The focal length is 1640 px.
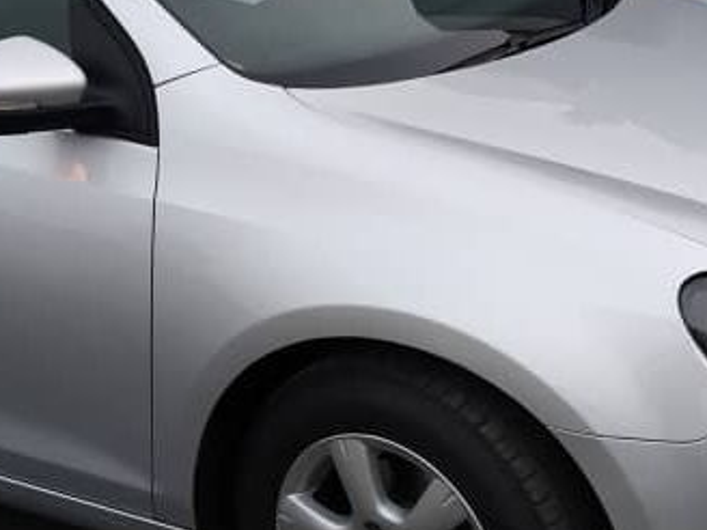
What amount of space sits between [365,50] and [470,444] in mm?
861

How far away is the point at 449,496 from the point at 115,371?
0.63 metres

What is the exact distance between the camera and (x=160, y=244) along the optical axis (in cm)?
269

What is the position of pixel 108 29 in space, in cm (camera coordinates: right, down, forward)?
(-43, -41, 282)

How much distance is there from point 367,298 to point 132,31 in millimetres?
675

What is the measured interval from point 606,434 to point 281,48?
0.97m

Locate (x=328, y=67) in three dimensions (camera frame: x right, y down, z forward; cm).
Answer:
(-4, -35, 290)

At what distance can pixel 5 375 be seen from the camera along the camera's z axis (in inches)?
115

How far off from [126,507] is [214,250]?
55 centimetres

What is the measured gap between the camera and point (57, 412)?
2902mm

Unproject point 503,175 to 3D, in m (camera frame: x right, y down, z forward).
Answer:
(0.23, -0.14, 2.56)

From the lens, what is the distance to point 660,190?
2.56m

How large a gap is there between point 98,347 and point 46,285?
14 cm

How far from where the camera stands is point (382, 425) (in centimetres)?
255

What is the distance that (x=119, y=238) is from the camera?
8.95 ft

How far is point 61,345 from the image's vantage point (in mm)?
2838

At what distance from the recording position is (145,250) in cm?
271

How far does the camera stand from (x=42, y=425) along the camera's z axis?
2.93m
